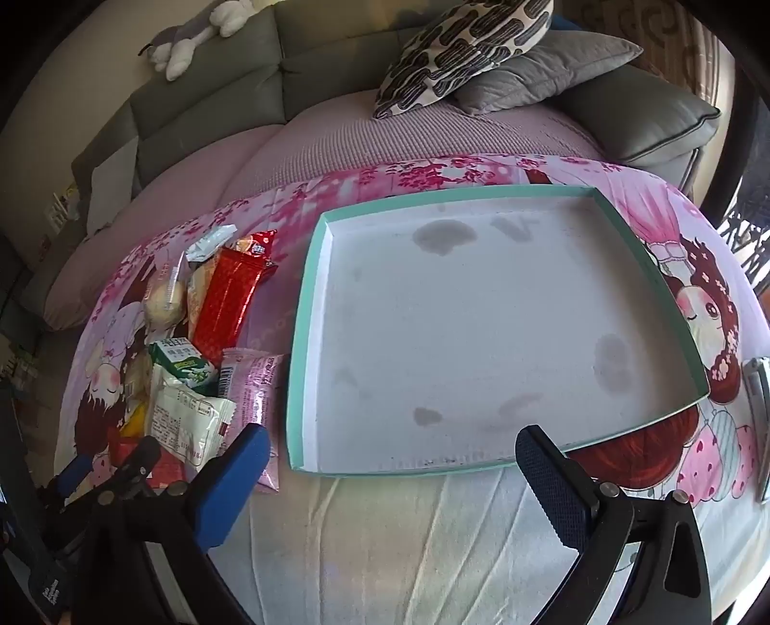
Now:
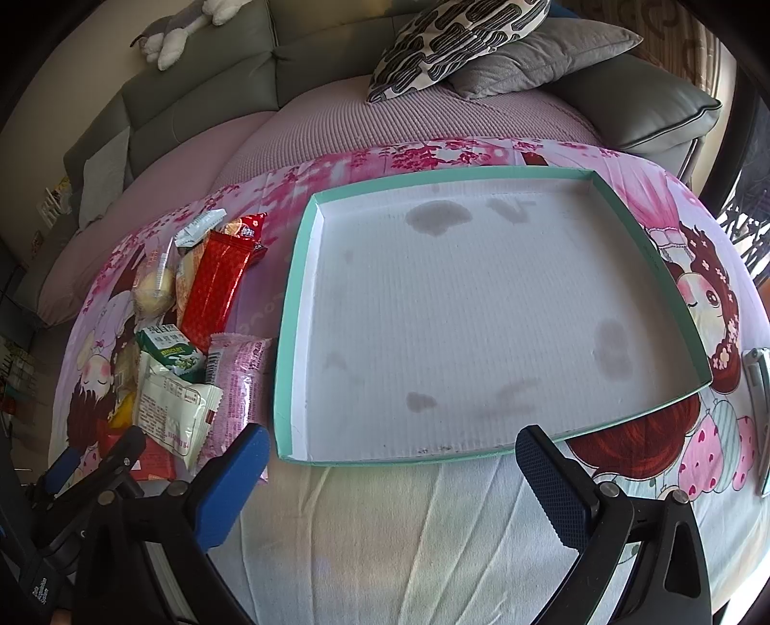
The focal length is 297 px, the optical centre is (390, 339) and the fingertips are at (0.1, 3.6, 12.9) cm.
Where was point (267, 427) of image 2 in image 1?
[278, 438]
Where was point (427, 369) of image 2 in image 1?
[433, 385]
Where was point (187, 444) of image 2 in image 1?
[200, 455]
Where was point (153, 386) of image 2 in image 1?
[166, 398]
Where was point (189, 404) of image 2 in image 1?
[202, 416]
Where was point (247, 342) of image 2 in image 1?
[259, 357]
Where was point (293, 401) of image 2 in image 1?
[304, 415]
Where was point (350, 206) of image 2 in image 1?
[358, 224]
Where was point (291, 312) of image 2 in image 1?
[302, 329]
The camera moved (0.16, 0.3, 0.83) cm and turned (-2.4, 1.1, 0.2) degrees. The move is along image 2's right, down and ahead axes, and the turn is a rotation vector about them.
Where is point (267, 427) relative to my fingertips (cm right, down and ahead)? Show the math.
Same point in image 1: (278, 438)
Lens distortion: small
Without the rotation = (278, 438) rotated by (2.4, -1.1, -0.2) degrees = (273, 425)
Shift in x = 273 - 267 = 6 px, too small to triangulate
Depth ≈ 17.9 cm
Right of the camera ≈ -8.2 cm
Down from the camera ≈ 5.8 cm
From the fingertips = (right, down, depth) - fingertips = (-8.2, 5.8, 17.9) - (0.1, 3.6, 12.9) = (-8.3, 2.2, 5.0) cm
If I closed now, would that point be between the fingertips? no
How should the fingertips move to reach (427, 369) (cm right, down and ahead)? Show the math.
Same point in image 1: (433, 385)
Lens distortion: small
Without the rotation = (433, 385) rotated by (2.4, -1.1, -0.2) degrees = (427, 372)
Shift in y = 372 - 369 = 3 px, too small to triangulate
Depth ≈ 18.5 cm
Right of the camera = (x - centre x) · depth / focal length = (427 - 390) · 18.5 / 297 = 2.3 cm
Down from the camera = (y - centre y) · depth / focal length = (369 - 339) · 18.5 / 297 = 1.9 cm
From the fingertips = (right, down, depth) - fingertips = (2.3, 1.9, 18.5) - (0.1, 3.6, 12.9) = (2.2, -1.7, 5.6) cm
If I closed now, would that point be between the fingertips? no
